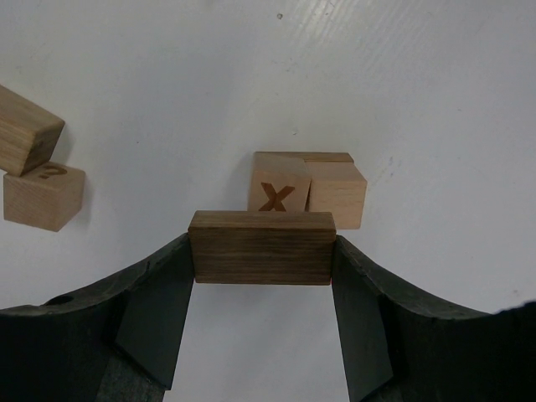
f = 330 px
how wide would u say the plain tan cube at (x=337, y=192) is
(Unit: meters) It measures about 0.030 meters.
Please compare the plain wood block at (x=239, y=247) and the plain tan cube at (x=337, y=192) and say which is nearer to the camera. Closer: the plain wood block
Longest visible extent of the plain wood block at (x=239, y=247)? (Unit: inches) I'd say 2.3 inches.
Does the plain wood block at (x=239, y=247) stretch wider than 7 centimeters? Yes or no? No
